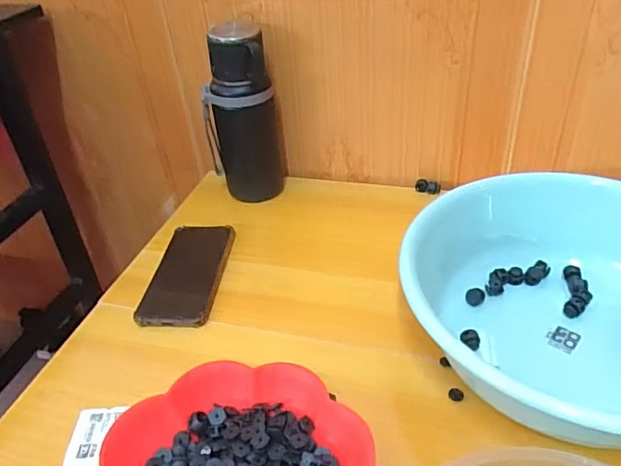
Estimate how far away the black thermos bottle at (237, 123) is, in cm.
68.8
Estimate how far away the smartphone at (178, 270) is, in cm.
59.8
